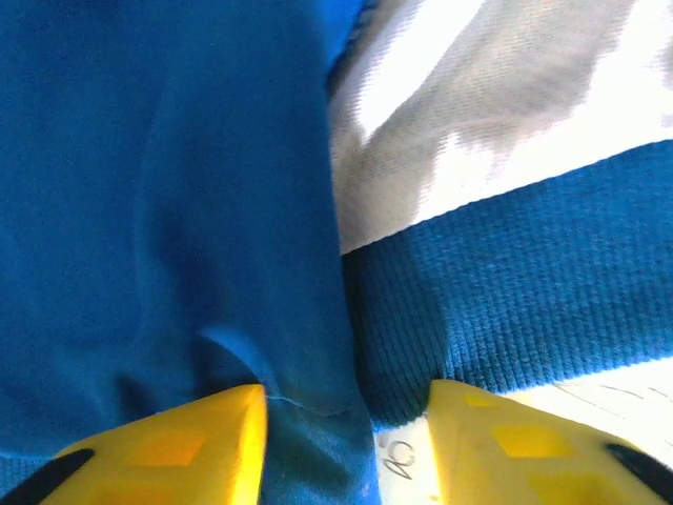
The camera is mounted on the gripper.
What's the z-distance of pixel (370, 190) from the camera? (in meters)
0.086 meters
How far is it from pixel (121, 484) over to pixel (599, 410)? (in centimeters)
9.3 centimeters
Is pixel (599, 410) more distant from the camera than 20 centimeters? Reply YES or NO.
NO
